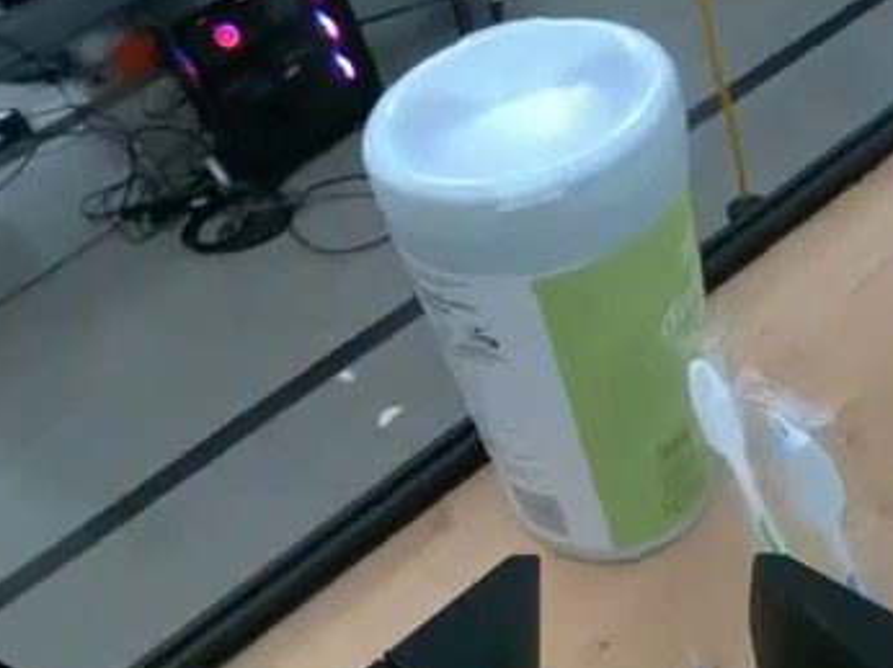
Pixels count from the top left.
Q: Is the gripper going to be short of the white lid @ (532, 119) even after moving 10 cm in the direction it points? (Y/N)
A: Y
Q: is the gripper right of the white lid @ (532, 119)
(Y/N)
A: Y
